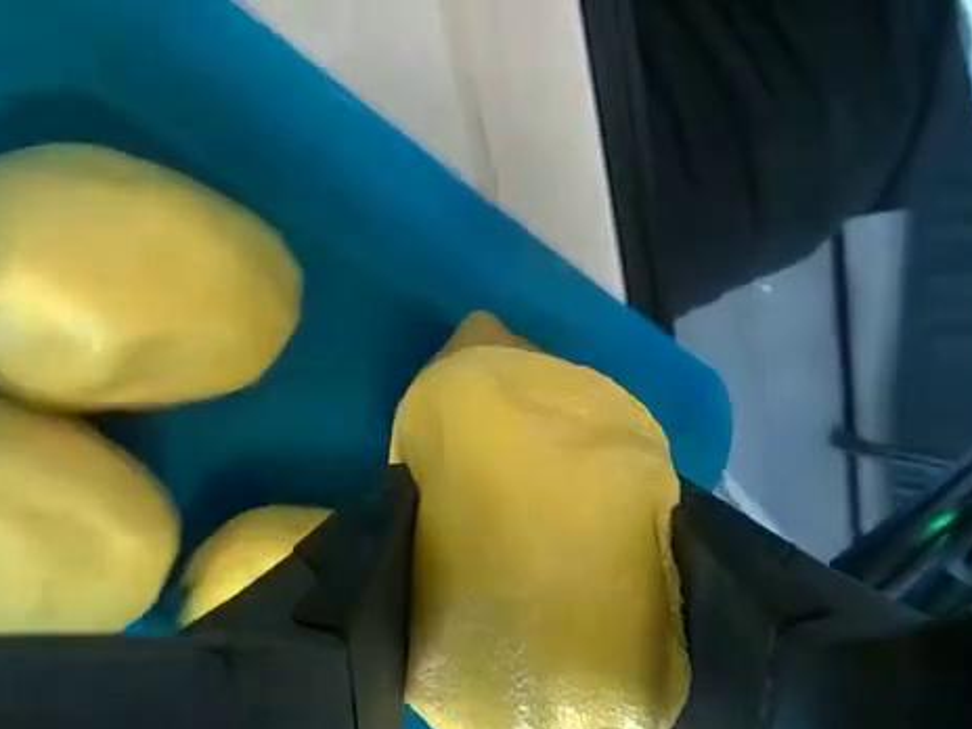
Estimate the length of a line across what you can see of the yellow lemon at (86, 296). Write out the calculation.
True size: about 4.9 cm
Edges: (26, 399), (162, 168)
Size in the image = sqrt((162 - 26)^2 + (399 - 168)^2) = 268 px
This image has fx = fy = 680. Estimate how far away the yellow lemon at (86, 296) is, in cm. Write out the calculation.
Distance from the camera = focal length * true size / size in the image = 680 * 4.9 / 268 = 12.4 cm
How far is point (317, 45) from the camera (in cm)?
17.9
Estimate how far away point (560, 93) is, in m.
0.22
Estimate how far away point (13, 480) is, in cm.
11.9
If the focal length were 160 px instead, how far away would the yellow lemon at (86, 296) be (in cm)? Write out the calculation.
Distance from the camera = focal length * true size / size in the image = 160 * 4.9 / 268 = 2.9 cm
